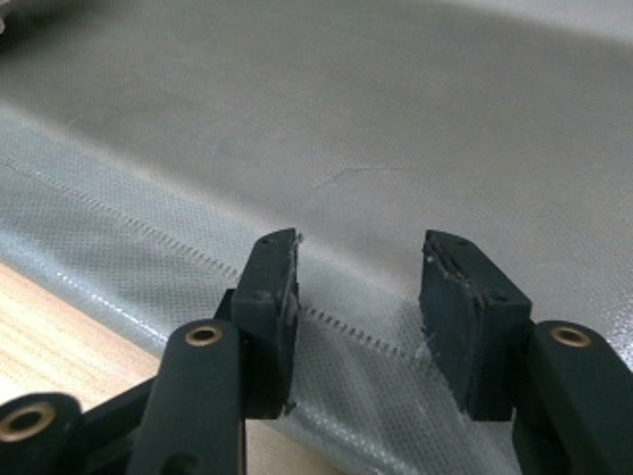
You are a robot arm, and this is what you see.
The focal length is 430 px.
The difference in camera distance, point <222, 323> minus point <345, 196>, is -6.8 cm.
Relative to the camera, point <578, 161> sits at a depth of 14.9 cm.
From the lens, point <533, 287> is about 10.8 cm away.
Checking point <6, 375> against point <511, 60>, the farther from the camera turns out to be point <511, 60>.
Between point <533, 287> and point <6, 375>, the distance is 13.7 cm.
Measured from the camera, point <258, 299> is 7.0 cm away.
